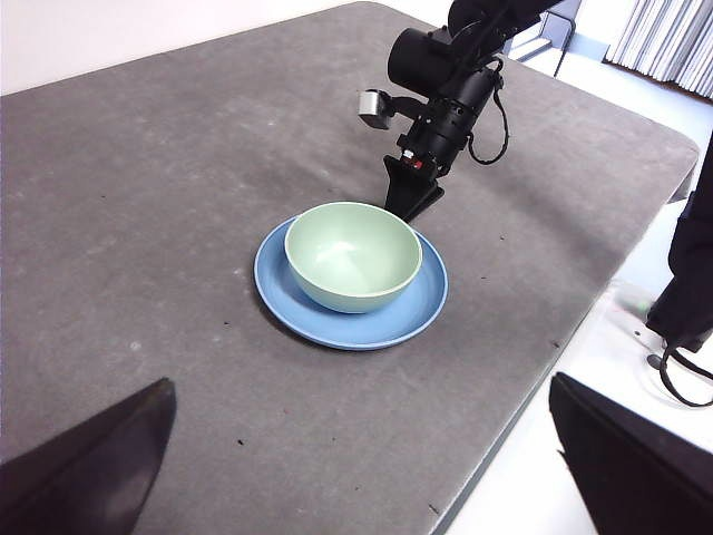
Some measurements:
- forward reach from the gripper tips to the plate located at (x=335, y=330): 33.2 cm
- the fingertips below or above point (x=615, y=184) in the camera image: below
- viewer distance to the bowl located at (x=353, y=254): 56.4 cm
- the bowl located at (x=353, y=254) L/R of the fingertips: left
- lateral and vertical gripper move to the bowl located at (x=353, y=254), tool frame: 1.4 cm left, then 11.2 cm down
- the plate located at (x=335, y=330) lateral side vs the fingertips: left
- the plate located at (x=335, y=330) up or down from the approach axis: down
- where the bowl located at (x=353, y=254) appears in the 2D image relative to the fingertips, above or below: above
